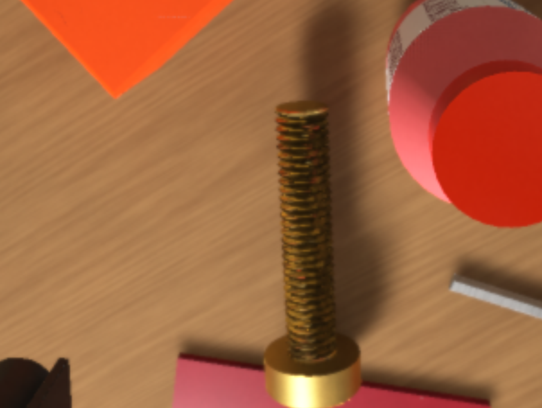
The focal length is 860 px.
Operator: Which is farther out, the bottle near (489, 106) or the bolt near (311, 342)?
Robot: bolt
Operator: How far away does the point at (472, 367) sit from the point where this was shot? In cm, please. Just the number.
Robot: 28.6
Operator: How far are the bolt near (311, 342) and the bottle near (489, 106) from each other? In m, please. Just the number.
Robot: 0.128
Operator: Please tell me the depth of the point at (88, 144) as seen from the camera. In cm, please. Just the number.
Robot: 27.7
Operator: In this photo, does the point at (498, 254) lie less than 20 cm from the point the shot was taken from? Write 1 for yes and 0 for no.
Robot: 0
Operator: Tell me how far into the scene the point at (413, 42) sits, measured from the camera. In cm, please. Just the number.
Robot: 19.2
